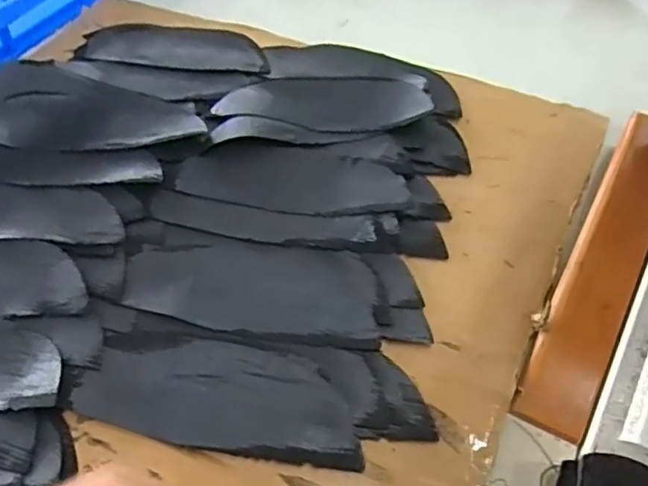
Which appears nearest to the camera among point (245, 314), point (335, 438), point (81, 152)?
point (335, 438)

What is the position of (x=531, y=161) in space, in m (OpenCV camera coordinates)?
(0.120, -0.047, 0.340)

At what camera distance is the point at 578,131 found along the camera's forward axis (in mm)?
351

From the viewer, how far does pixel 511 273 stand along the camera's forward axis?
0.296 m

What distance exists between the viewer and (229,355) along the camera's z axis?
271mm

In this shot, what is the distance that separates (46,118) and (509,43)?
323 mm

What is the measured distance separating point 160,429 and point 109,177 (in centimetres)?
15.6

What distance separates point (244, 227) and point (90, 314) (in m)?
0.090

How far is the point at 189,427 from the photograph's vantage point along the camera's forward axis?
24.9 centimetres

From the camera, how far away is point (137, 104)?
37.7 centimetres

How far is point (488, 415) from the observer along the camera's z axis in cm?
25.5

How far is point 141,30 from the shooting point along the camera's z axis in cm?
44.9

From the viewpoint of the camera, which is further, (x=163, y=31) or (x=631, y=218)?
(x=163, y=31)

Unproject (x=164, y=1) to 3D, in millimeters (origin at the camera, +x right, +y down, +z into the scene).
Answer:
(-133, -201, 484)

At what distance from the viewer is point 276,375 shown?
0.263 m

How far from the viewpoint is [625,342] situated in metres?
0.265

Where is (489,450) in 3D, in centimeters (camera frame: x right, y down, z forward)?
(6.9, 8.7, 24.6)

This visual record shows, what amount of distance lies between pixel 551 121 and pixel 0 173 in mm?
330

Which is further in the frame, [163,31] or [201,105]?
[163,31]

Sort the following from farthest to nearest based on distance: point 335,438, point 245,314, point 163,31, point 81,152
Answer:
point 163,31 → point 81,152 → point 245,314 → point 335,438

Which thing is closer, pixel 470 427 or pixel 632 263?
pixel 470 427

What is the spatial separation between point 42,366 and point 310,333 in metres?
0.124

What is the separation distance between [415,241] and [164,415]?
0.494ft
